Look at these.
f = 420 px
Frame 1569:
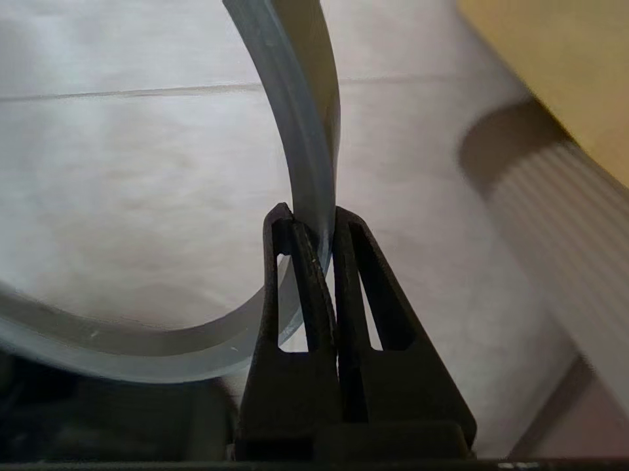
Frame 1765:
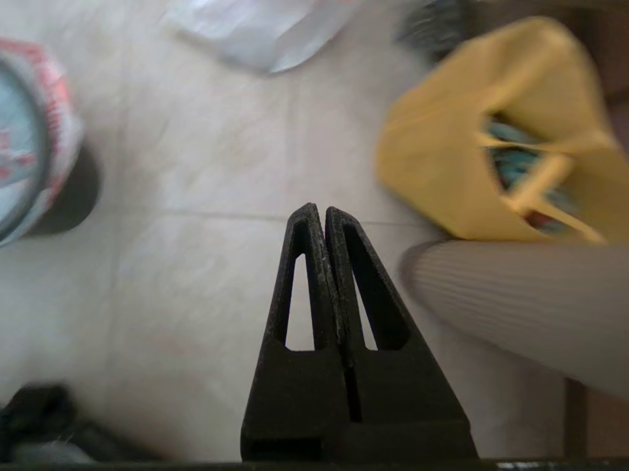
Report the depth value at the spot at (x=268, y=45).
69.4 cm.
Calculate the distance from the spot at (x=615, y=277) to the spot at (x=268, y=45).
58.4 cm.
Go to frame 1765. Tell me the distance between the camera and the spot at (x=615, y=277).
36.4 cm.
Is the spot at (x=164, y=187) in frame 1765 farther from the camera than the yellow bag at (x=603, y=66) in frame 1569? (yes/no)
Yes.
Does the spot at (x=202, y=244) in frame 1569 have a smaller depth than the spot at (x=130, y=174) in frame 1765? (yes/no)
Yes.
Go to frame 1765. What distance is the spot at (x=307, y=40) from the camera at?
70.8 cm.
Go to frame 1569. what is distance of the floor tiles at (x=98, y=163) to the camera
46.3 cm.
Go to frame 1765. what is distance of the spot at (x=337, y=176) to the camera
78.3 cm.
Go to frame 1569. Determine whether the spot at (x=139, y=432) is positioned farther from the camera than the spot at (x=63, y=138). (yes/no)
Yes.
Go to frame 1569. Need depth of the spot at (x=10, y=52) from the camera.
37.7 cm.
